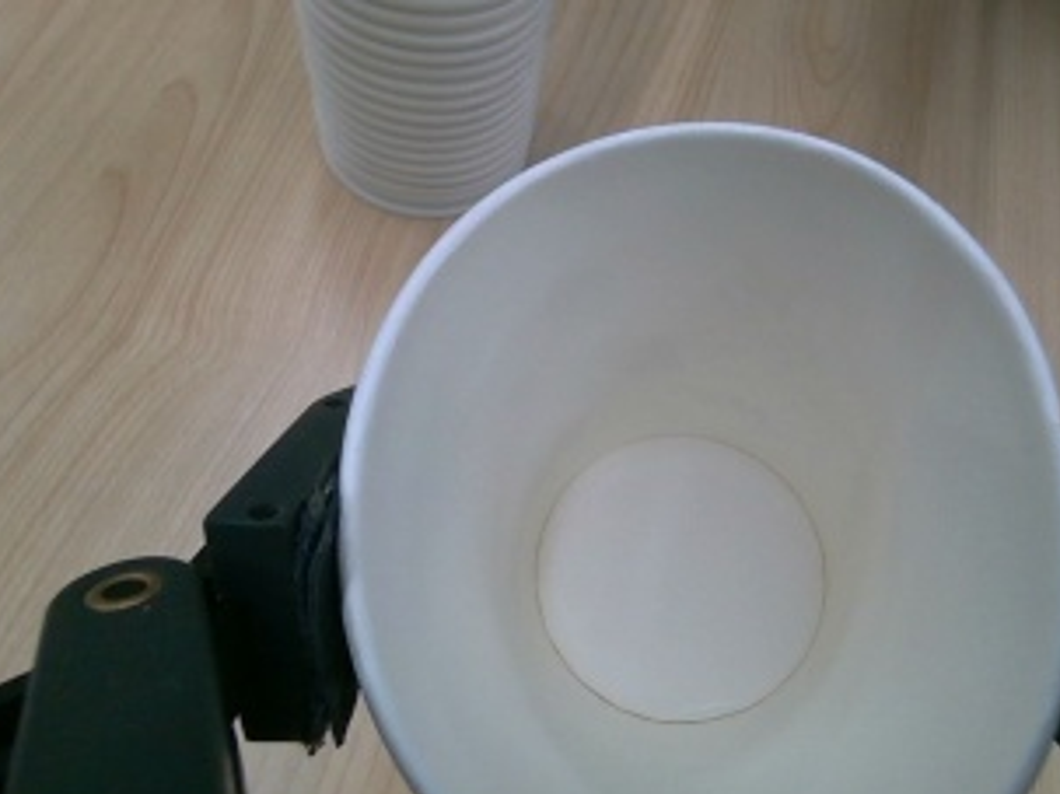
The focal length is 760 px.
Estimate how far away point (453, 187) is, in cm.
24.4
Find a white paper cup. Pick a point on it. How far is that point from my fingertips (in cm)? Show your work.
Where the fingertips would meet: pixel (648, 433), depth ≈ 11.2 cm
White paper cup: pixel (425, 68), depth ≈ 19.9 cm
Ahead = object depth − fingertip depth = 19.9 − 11.2 = 8.7 cm
Right of the fingertips ≈ -5.1 cm
Down from the fingertips ≈ -9.5 cm
Total distance = √(ahead² + right² + down²) = √(8.7² + (-5.1)² + (-9.5)²) = 13.9 cm
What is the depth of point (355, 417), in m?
0.075
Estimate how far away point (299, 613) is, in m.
0.069
